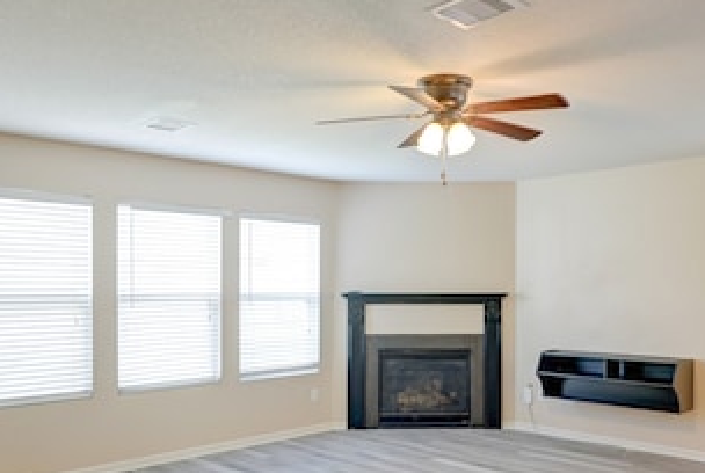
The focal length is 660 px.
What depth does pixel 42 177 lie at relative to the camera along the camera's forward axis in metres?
5.11

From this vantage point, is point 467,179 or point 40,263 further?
point 467,179

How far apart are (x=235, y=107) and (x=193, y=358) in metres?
2.60

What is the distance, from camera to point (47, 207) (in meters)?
5.13

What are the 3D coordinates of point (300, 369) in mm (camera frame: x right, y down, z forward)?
(-500, 1353, 6516)

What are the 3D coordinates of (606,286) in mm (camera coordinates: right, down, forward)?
(2383, 477, 5921)

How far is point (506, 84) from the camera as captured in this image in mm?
3492

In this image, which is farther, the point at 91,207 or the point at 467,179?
the point at 467,179

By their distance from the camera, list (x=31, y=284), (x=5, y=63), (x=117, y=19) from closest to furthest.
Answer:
(x=117, y=19) < (x=5, y=63) < (x=31, y=284)

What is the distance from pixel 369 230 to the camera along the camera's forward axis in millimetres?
6819

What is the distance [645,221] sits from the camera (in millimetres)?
5684

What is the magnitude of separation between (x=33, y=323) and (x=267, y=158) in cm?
219

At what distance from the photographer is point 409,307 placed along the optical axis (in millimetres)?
6644

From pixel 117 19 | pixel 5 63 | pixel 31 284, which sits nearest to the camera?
pixel 117 19

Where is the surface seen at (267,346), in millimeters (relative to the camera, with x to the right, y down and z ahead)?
(-791, 1080, 6310)

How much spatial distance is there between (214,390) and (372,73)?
3594mm

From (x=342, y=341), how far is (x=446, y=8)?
462cm

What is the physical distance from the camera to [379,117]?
412cm

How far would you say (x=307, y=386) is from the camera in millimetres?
6539

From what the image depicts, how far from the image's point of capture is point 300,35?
2.96 meters

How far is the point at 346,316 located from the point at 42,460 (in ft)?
9.82

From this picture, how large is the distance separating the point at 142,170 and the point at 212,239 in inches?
33.2

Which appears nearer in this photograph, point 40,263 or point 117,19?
point 117,19
